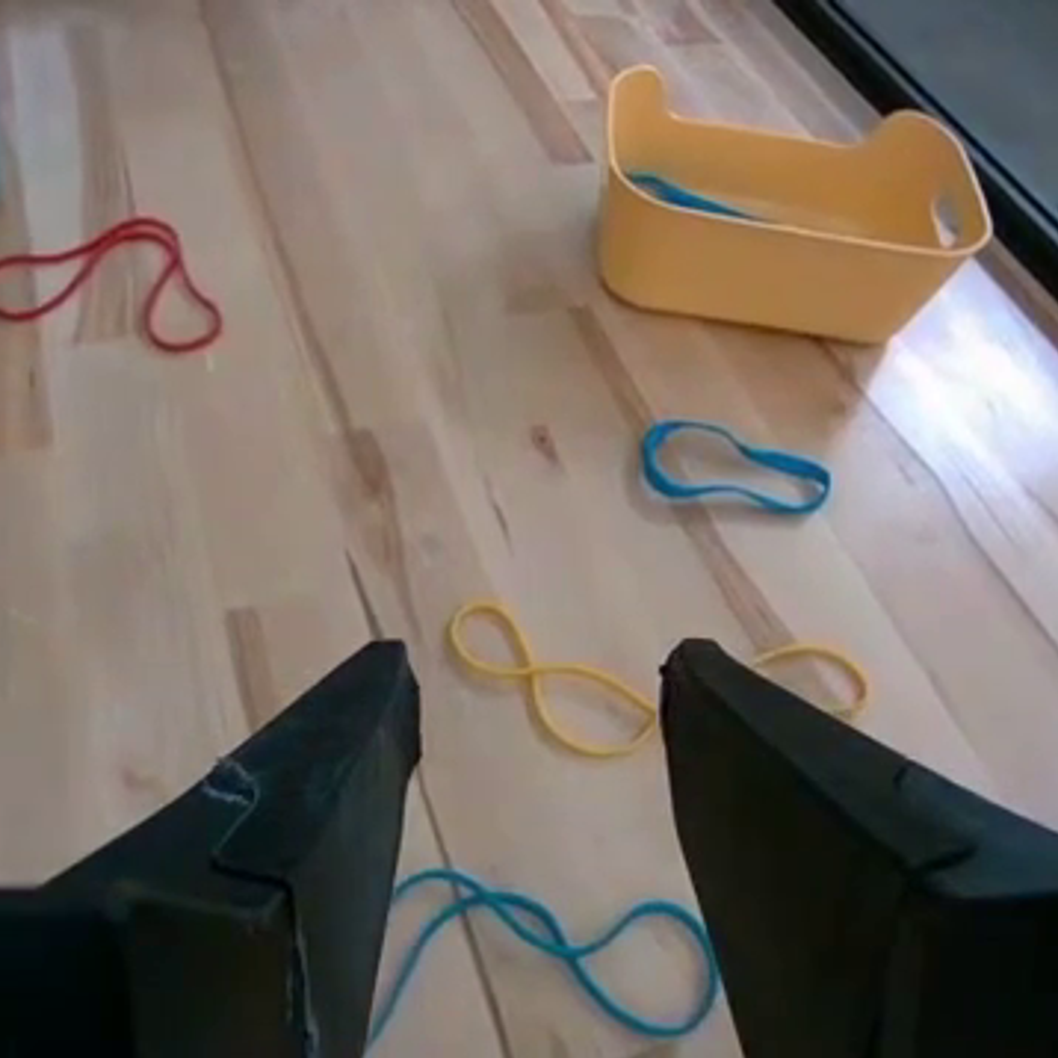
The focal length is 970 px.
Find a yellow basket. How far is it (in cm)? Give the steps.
Pixel: (766, 264)
Endpoints: (608, 181), (984, 240)
Size in pixels = sqrt((984 - 608)**2 + (240 - 181)**2) = 381 px
Real size ~ 15.6 cm
Distance = focal length * real size / size in pixels = 970 * 15.6 / 381 = 39.7 cm
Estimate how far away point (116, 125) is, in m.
0.45
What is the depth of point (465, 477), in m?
0.35
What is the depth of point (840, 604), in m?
0.34
